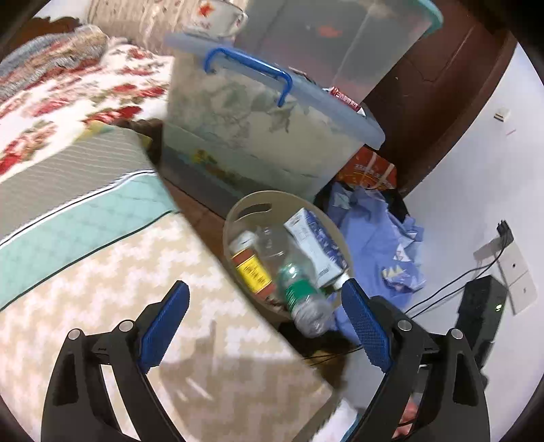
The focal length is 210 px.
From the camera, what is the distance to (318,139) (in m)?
0.314

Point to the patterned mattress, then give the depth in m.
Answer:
(102, 289), 0.146 m

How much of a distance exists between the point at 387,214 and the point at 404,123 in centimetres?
61.7

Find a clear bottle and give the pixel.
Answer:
(299, 292)

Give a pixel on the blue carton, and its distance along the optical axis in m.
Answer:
(314, 245), 0.300 m

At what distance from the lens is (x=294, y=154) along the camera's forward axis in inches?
13.69

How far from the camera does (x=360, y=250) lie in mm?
597

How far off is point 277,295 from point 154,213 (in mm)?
174

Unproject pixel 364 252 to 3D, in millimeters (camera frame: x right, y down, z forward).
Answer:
(309, 75, 608)

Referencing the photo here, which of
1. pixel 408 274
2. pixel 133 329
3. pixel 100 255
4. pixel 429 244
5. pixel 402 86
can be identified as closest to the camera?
pixel 133 329

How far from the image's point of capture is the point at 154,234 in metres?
0.208

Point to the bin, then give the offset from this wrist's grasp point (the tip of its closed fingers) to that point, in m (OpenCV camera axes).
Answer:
(238, 207), offset (-0.041, -0.064, 0.168)

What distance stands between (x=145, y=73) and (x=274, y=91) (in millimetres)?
812

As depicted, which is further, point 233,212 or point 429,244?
point 429,244

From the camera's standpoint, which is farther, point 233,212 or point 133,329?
point 233,212

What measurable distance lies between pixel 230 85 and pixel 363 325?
0.372 metres

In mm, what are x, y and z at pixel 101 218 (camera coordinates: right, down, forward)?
(-193, -12, 186)

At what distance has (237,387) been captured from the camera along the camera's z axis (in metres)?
0.147

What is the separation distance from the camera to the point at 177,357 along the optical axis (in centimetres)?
14.4

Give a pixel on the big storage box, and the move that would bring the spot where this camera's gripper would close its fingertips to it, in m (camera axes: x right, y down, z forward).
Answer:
(265, 129), offset (-0.002, -0.204, 0.199)

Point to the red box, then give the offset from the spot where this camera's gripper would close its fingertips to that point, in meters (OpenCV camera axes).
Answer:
[253, 269], offset (-0.015, 0.011, 0.099)

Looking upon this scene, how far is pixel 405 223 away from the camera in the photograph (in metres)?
0.721

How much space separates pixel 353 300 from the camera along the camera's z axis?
0.093m
